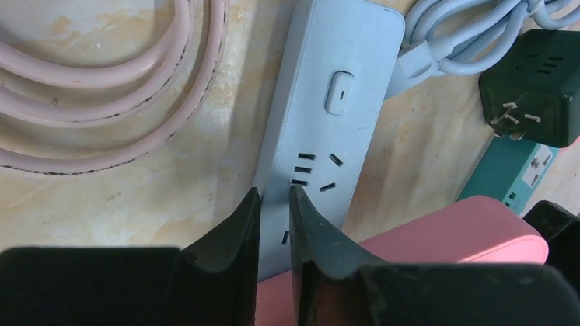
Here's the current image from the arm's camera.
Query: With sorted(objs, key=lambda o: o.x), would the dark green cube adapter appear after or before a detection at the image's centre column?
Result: After
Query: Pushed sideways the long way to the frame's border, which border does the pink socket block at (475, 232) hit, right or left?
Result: Left
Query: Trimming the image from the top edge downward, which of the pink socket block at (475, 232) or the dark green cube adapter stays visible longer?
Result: The pink socket block
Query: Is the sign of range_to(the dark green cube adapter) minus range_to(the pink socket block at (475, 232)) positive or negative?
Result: Positive
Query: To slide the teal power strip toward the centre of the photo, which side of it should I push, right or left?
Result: Right
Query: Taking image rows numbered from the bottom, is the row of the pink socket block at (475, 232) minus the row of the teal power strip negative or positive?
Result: Negative
